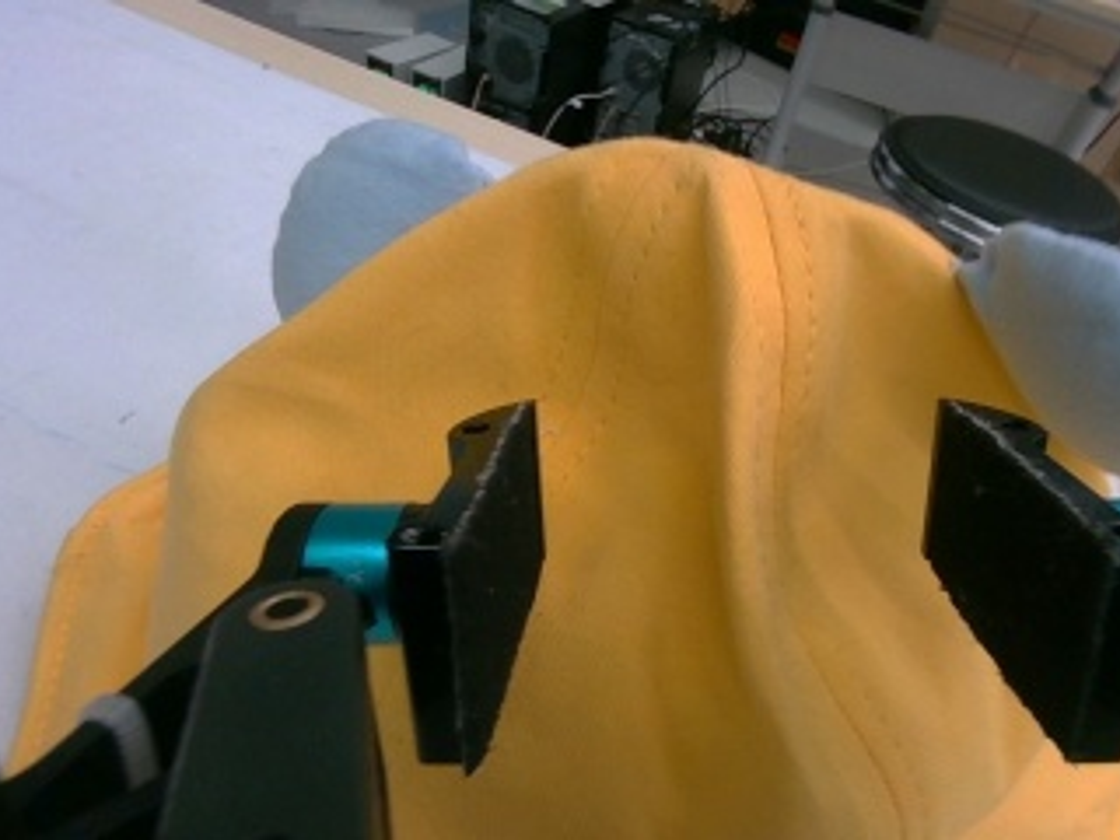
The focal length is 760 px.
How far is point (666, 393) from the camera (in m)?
0.113
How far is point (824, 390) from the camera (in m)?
0.117
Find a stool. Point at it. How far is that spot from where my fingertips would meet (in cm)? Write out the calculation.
Where the fingertips would meet: at (717, 463), depth ≈ 11.2 cm
Stool: at (974, 180), depth ≈ 89.3 cm
Forward = object depth − fingertip depth = 89.3 − 11.2 = 78.1 cm
Right of the fingertips ≈ 36.5 cm
Down from the fingertips ≈ -28.8 cm
Distance = √(forward² + right² + down²) = √(78.1² + 36.5² + (-28.8)²) = 90.9 cm
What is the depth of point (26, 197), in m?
0.247
